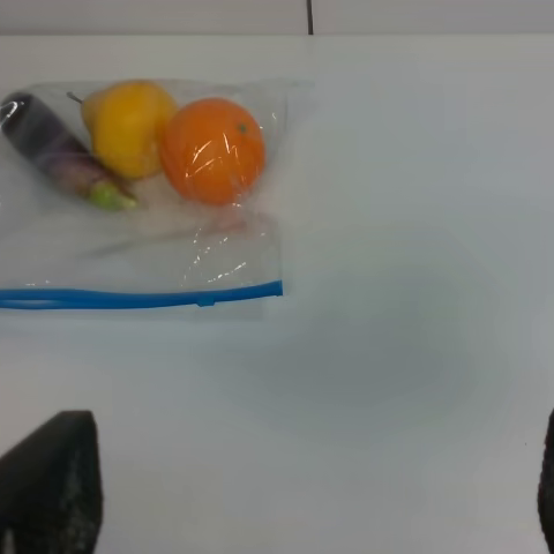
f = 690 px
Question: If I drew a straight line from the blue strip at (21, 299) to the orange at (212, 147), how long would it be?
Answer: roughly 6.5 inches

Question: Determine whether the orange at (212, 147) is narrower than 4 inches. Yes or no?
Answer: Yes

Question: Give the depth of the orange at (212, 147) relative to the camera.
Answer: I'd estimate 19.0 inches.

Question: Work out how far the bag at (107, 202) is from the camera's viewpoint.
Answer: Approximately 20.7 inches.

